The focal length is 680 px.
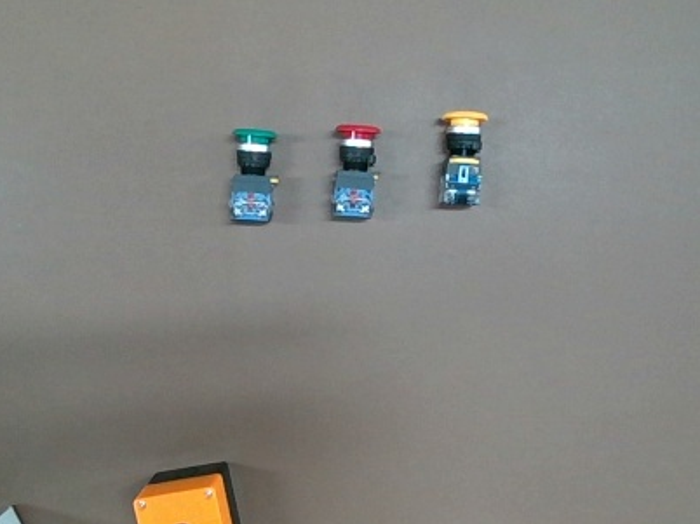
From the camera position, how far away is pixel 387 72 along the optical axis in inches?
23.38

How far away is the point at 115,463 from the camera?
0.618m

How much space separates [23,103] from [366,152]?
1.003 feet

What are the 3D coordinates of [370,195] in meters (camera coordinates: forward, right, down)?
(0.573, 0.017, -0.055)

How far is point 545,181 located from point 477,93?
98 mm

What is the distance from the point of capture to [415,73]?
594 millimetres

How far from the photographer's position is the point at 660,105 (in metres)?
0.594

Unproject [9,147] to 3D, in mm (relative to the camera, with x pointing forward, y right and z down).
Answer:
(600, -302, -101)

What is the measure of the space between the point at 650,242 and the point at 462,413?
0.745 feet

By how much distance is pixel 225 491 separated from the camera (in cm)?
59.0

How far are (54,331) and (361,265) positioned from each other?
28.7 centimetres

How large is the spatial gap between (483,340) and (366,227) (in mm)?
147

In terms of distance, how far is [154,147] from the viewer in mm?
599

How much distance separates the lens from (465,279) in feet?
1.987

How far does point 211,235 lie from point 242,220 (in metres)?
0.043

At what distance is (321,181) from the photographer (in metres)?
0.601

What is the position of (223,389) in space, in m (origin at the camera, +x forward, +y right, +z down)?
(0.613, -0.116, 0.117)

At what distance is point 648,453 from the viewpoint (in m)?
0.615
